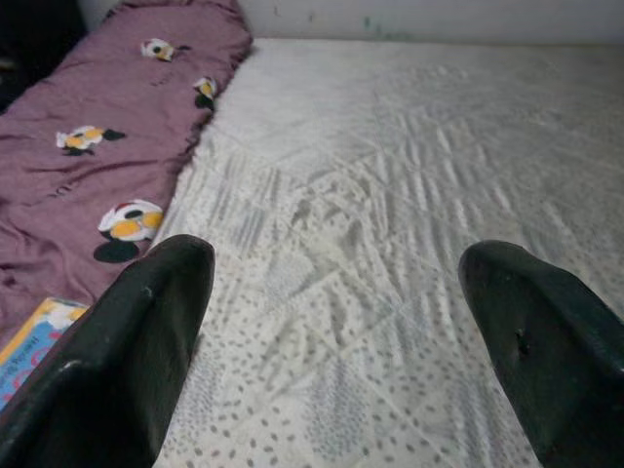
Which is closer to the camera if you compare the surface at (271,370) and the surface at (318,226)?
The surface at (271,370).
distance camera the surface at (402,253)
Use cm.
56 centimeters.
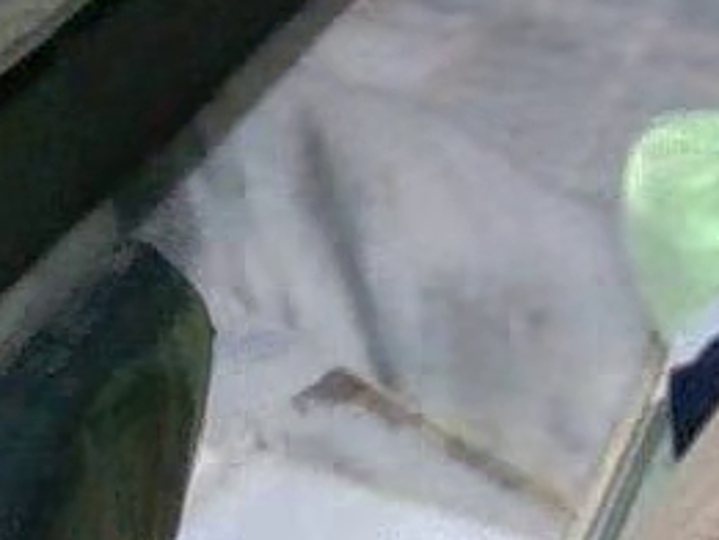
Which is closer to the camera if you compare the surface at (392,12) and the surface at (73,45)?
The surface at (73,45).
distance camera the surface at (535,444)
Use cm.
83 centimeters.
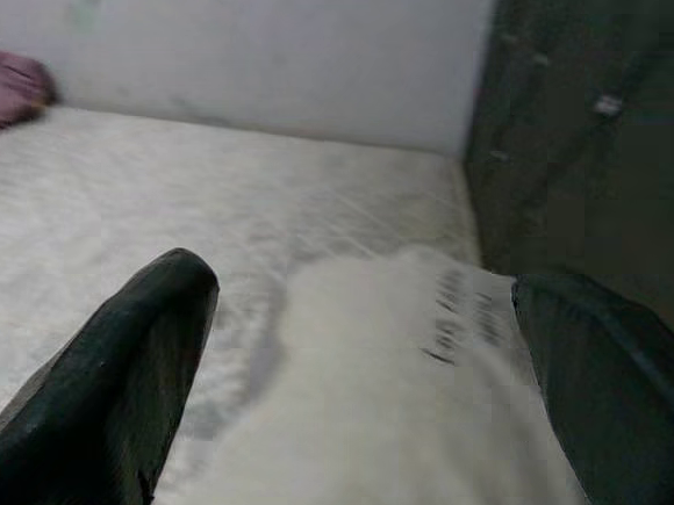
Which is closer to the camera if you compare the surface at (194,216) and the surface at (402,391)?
The surface at (402,391).
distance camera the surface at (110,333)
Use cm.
6 centimeters.
